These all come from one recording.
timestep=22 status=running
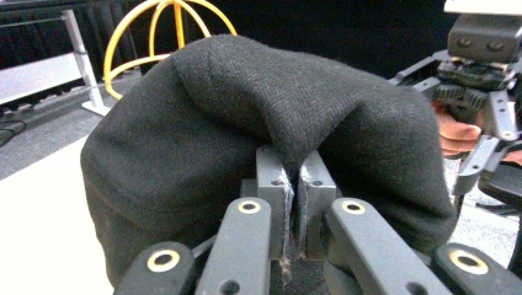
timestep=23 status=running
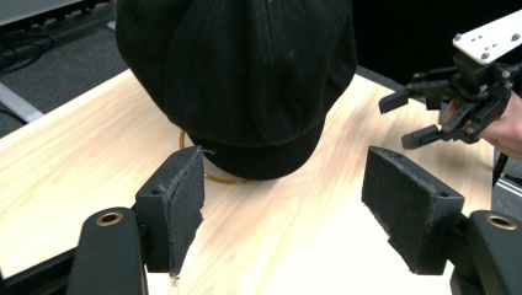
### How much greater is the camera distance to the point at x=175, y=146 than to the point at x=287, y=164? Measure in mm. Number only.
84

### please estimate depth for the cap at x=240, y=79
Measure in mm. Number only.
198

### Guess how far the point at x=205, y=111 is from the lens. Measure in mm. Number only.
212

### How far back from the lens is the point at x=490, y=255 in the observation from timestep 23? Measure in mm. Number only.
53

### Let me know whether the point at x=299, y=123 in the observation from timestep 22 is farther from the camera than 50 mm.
Yep

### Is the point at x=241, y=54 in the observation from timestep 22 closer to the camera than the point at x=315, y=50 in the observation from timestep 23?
Yep

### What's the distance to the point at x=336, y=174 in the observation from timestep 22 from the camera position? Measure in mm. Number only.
130

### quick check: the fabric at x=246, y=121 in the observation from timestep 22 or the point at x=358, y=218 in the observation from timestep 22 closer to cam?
point at x=358, y=218 in the observation from timestep 22

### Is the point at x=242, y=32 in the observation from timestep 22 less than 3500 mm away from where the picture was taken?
Yep

